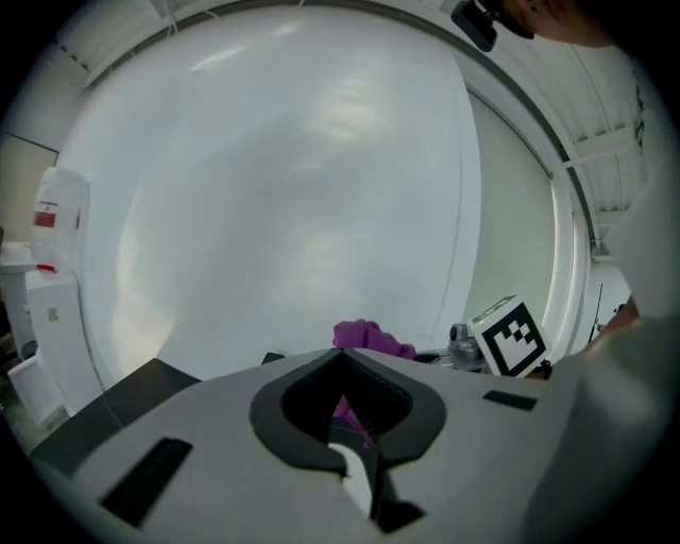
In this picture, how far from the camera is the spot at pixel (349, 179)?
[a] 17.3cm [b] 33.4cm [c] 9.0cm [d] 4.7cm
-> b
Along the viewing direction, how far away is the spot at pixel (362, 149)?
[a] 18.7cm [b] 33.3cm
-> b
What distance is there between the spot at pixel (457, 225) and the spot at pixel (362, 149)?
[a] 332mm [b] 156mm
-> a
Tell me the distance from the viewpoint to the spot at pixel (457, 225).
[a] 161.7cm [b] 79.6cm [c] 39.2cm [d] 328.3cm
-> c
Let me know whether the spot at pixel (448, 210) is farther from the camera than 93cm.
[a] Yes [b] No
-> b
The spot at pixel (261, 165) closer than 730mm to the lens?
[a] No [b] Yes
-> b
